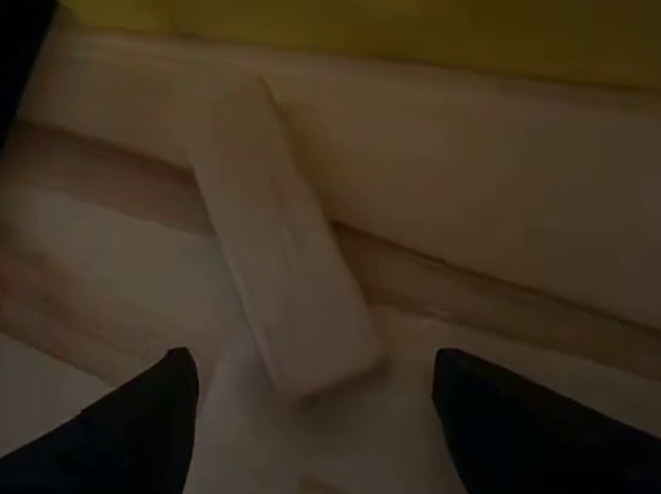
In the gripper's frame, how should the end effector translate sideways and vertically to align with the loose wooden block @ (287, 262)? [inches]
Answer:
Move 0.3 inches to the left and 0.8 inches up.
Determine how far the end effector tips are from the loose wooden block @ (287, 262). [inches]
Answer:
1.0 inches from the fingertips.
